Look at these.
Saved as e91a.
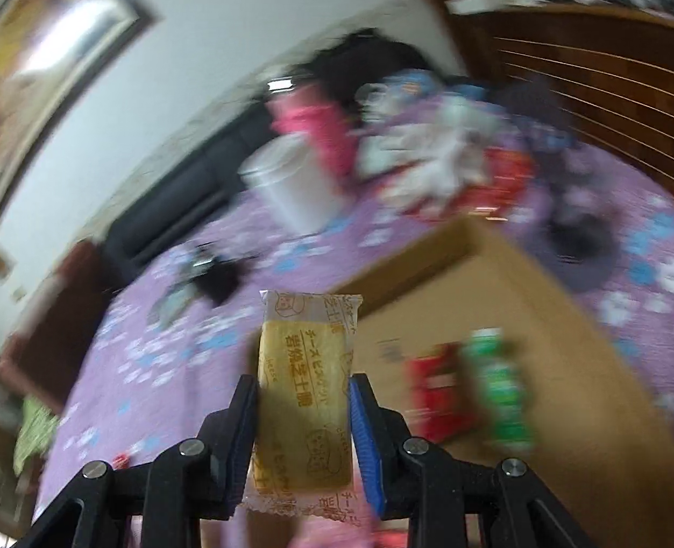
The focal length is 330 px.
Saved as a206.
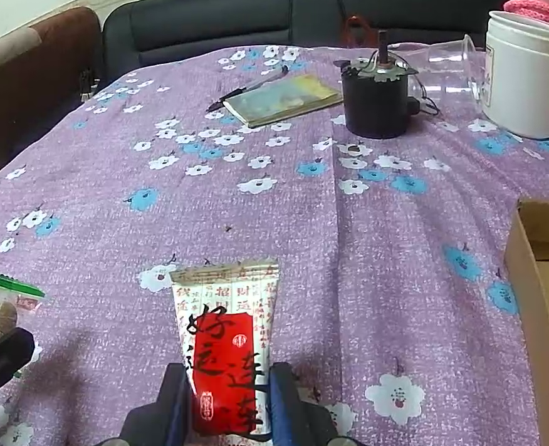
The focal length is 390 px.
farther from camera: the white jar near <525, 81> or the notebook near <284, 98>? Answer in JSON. {"estimate": "notebook"}
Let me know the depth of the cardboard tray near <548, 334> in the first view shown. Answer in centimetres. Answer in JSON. {"estimate_cm": 17.1}
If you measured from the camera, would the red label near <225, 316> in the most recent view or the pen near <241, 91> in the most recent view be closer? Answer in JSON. {"estimate": "red label"}
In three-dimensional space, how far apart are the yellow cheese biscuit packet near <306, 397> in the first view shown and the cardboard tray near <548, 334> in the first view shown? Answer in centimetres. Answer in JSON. {"estimate_cm": 15.4}
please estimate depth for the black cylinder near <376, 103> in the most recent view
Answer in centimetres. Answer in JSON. {"estimate_cm": 30.2}
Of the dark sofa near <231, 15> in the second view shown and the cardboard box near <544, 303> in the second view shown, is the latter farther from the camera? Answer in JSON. {"estimate": false}
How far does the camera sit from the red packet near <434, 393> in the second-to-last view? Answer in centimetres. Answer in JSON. {"estimate_cm": 16.9}
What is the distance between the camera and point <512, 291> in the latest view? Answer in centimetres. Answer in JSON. {"estimate_cm": 17.8}
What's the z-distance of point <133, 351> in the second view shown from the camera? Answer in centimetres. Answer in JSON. {"estimate_cm": 18.0}
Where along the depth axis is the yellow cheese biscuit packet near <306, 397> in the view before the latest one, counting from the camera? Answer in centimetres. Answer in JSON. {"estimate_cm": 11.3}
